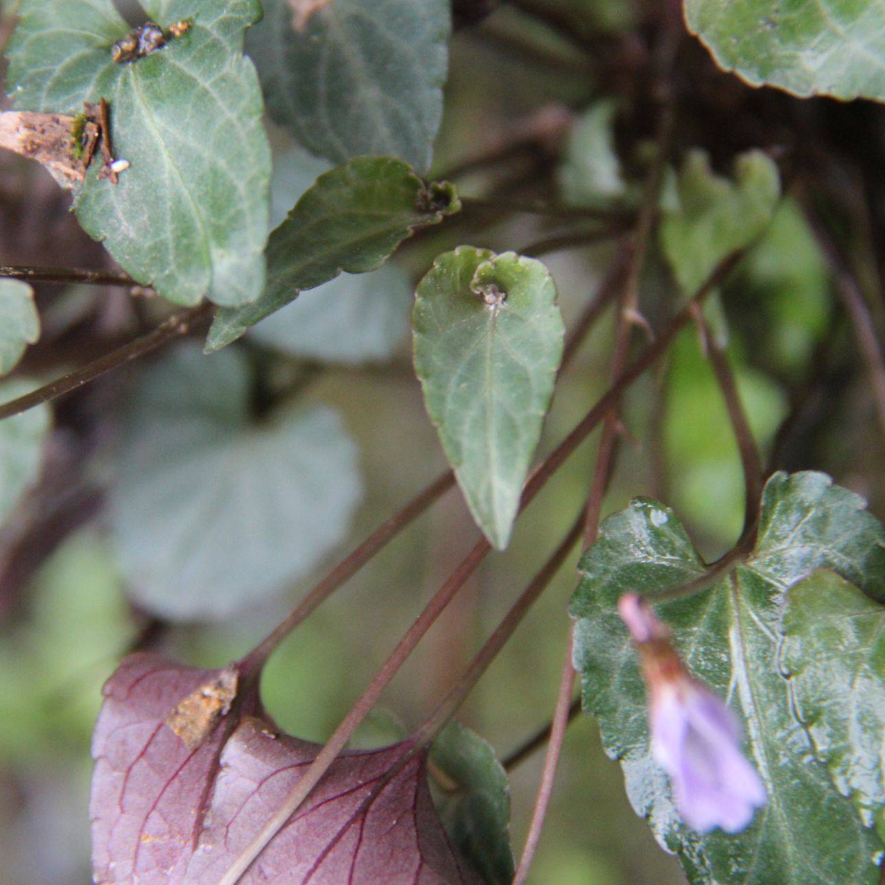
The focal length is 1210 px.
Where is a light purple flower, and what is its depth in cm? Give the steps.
Location: (692, 732)
Opposite edges: (629, 594), (739, 830)
Size in pixels = √((739 − 629)² + (830 − 594)²) = 260 px
Actual size ≈ 1.6 cm
Distance from the camera = focal length × actual size ÷ size in pixels = 1210 × 1.6 ÷ 260 = 7.4 cm
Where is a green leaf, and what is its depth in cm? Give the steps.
Location: (487, 371)
Opposite edges: (478, 248), (498, 547)
Size in pixels = √((498 − 478)² + (547 − 248)²) = 300 px
Actual size ≈ 2.3 cm
Distance from the camera = focal length × actual size ÷ size in pixels = 1210 × 2.3 ÷ 300 = 9.3 cm
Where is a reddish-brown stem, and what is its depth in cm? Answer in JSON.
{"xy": [30, 399], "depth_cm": 10.4}
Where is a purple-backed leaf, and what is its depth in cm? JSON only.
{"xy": [238, 793], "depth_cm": 10.1}
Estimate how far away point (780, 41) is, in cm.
10.2
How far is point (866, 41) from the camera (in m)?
0.100
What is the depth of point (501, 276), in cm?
9.8
